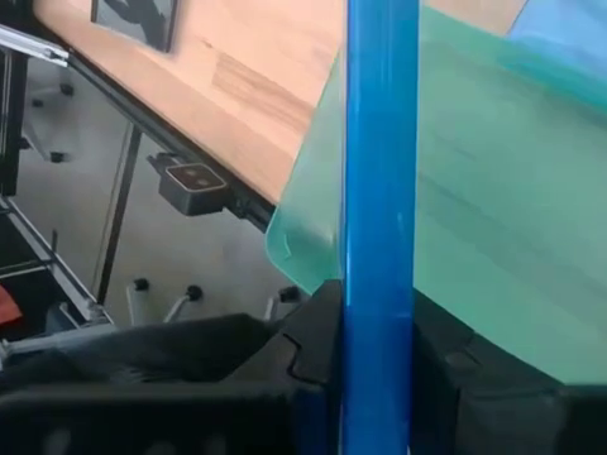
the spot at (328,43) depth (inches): 12.6
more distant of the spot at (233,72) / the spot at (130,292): spot at (130,292)
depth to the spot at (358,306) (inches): 3.0
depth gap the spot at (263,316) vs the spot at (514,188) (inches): 51.8
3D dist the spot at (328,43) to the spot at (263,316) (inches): 53.1
